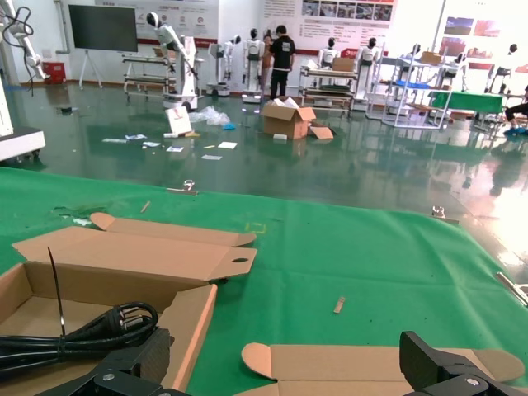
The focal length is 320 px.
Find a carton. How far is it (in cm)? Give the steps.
Position in the image: (286, 121)
Endpoints: (264, 120), (308, 124)
Size in pixels = sqrt((308 - 264)**2 + (124 - 120)**2) = 44 px
Real size ~ 57.2 cm
Depth = focal length * real size / size in pixels = 320 * 57.2 / 44 = 416.0 cm
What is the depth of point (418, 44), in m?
4.790
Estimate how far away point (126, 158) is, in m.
3.123
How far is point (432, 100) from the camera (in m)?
4.768
